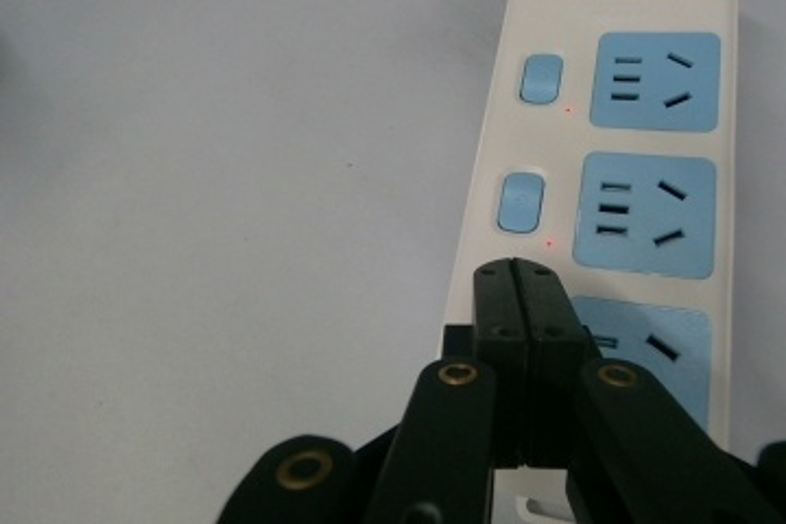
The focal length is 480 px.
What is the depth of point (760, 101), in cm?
15.9
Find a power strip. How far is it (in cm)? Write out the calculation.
Location: (603, 186)
Opposite edges: (466, 216), (732, 222)
Size in the image = √((732 − 466)² + (222 − 216)²) = 266 px
Physical size ≈ 6.9 cm
Depth = focal length × physical size / size in the image = 480 × 6.9 / 266 = 12.5 cm
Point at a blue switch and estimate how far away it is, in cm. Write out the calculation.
Location: (522, 191)
Opposite edges: (502, 200), (539, 205)
Size in the image = √((539 − 502)² + (205 − 200)²) = 37 px
Physical size ≈ 1.0 cm
Depth = focal length × physical size / size in the image = 480 × 1.0 / 37 = 13.0 cm
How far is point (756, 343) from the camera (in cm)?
13.6
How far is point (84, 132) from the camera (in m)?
0.221
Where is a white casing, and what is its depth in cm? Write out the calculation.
Location: (538, 140)
Opposite edges: (466, 217), (732, 223)
Size in the image = √((732 − 466)² + (223 − 217)²) = 266 px
Physical size ≈ 6.9 cm
Depth = focal length × physical size / size in the image = 480 × 6.9 / 266 = 12.5 cm
